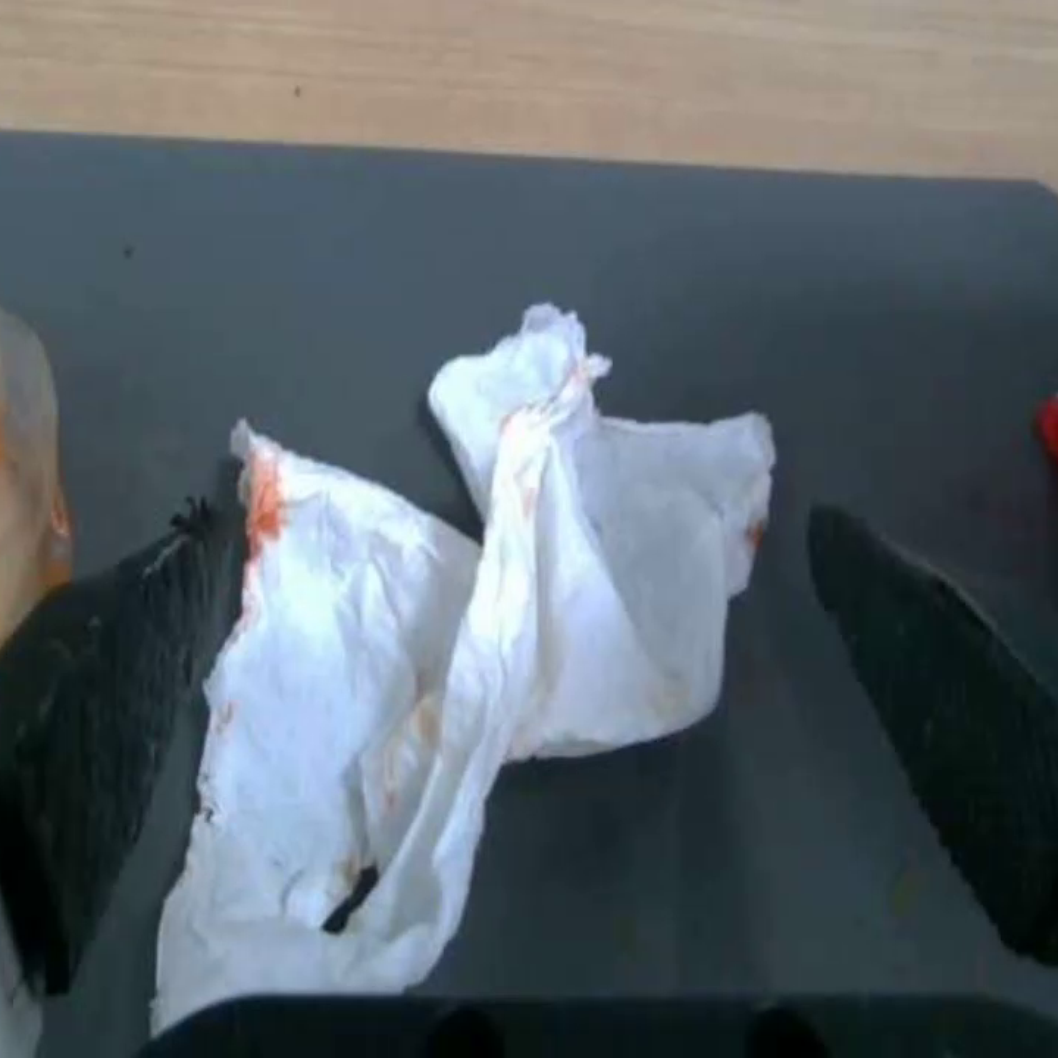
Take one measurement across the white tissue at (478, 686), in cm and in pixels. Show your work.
Physical span ≈ 9.0 cm
Edge pixels: (224, 649), (696, 719)
Span in the image = √((696 - 224)² + (719 - 649)²) = 477 px
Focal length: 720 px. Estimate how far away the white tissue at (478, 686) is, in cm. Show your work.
Depth = focal length × physical span / span in the image = 720 × 9.0 / 477 = 13.6 cm
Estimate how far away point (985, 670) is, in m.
0.087
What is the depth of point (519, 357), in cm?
15.1
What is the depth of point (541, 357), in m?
0.147
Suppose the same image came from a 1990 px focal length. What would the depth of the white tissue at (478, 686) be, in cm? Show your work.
Depth = focal length × physical span / span in the image = 1990 × 9.0 / 477 = 37.5 cm
